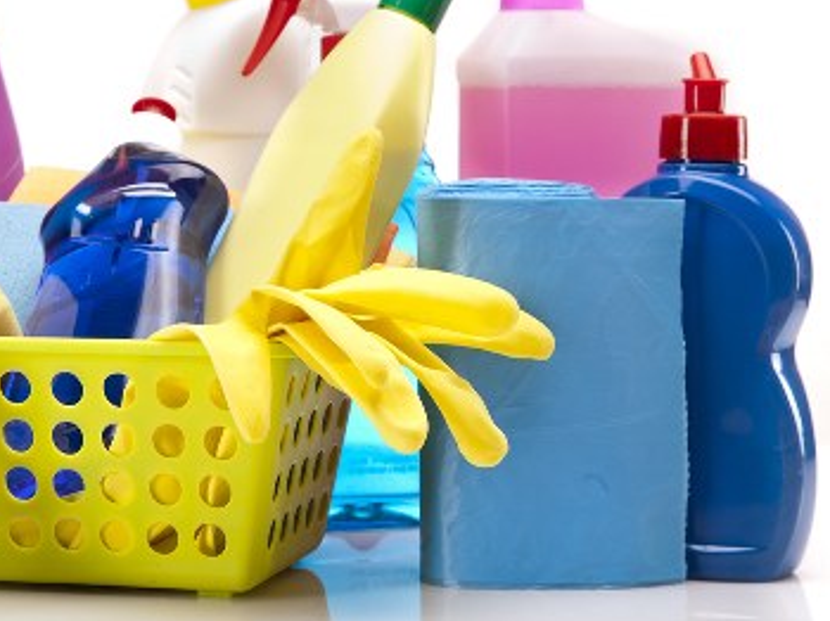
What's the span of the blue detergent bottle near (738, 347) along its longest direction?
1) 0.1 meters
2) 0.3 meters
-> 2
